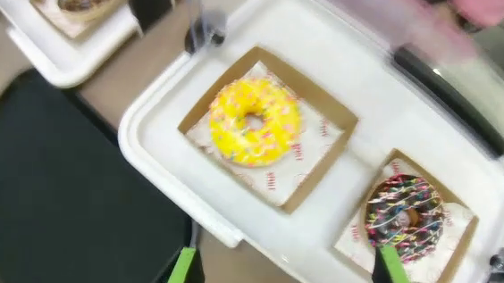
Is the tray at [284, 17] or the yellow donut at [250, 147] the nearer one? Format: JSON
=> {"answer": "yellow donut"}
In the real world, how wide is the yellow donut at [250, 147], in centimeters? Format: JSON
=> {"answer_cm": 8.9}
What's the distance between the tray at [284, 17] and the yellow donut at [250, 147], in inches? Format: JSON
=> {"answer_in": 7.5}
